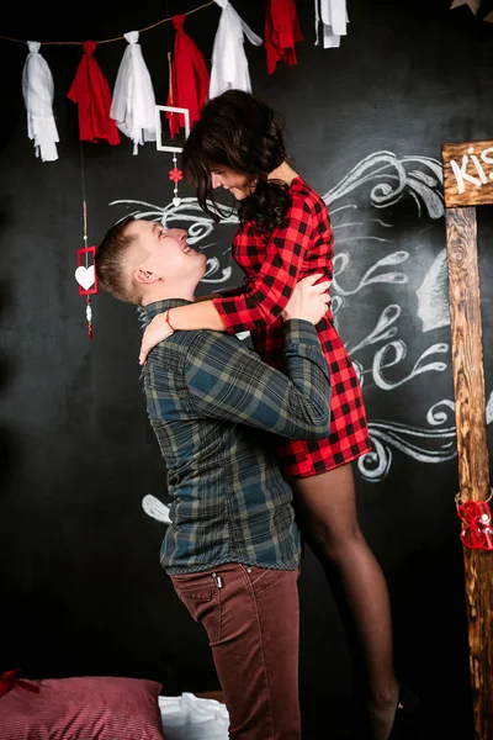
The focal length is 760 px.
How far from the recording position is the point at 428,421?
2.87 m

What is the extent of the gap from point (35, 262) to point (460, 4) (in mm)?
1905

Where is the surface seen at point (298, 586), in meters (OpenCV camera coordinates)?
(0.21, 0.85, 2.98)

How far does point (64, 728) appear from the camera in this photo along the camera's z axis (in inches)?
93.5

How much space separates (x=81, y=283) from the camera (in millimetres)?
2945

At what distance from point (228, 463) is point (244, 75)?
1509mm

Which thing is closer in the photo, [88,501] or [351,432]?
[351,432]

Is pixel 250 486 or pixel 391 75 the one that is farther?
pixel 391 75

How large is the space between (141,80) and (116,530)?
1.78 m

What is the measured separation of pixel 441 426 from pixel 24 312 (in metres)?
1.78

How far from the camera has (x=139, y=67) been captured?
2.85 m

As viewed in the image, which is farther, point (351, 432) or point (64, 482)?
point (64, 482)

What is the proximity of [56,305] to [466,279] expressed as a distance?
1757 millimetres

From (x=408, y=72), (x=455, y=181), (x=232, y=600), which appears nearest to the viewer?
(x=232, y=600)

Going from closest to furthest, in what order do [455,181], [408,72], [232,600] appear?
[232,600]
[455,181]
[408,72]

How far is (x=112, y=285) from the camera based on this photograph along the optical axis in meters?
2.02

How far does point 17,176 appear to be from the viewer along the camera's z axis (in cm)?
322

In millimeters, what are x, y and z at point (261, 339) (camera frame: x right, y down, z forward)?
(44, -85, 2152)

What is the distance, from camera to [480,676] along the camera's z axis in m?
2.21

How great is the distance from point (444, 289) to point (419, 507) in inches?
32.6

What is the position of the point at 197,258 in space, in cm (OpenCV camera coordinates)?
(-13, -29, 200)

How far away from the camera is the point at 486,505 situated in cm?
220

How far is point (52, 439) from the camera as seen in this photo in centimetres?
323
